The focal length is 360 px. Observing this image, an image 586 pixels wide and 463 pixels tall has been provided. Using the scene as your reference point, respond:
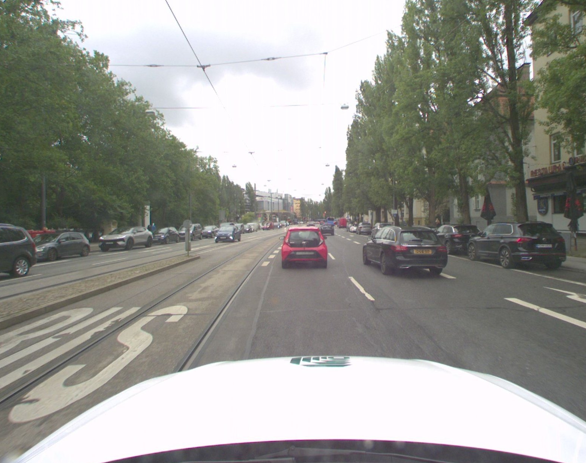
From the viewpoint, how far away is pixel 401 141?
30594 millimetres

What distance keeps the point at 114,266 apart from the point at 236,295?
8.61 meters

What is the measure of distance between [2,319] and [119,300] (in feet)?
6.68

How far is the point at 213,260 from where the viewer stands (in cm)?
1631

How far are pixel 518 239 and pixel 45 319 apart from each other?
12792mm

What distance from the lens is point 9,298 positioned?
331 inches

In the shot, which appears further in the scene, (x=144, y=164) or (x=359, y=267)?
(x=144, y=164)

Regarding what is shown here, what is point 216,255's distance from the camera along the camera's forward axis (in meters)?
18.6

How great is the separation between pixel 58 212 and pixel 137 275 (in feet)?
122

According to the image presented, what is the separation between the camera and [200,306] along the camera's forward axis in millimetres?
7010

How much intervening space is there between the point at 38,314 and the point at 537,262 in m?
13.5

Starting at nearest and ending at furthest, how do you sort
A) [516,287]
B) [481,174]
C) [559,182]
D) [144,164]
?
[516,287] → [481,174] → [559,182] → [144,164]

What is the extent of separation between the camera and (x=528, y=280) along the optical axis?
31.8 feet

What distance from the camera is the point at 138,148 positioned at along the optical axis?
45.6 m

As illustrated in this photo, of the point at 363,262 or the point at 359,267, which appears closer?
the point at 359,267

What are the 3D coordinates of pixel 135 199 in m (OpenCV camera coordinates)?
(-17.70, -3.64, 42.31)

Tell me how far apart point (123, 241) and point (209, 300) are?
2077 centimetres

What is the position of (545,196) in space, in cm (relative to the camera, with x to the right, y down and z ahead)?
(2005, -275, 2754)

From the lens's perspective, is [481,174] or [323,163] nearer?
[481,174]

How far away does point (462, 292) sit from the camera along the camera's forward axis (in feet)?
26.3

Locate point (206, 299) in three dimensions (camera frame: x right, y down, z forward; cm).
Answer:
(-175, 136, 763)

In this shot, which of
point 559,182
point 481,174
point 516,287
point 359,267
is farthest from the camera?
point 559,182

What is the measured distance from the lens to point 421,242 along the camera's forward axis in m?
9.67
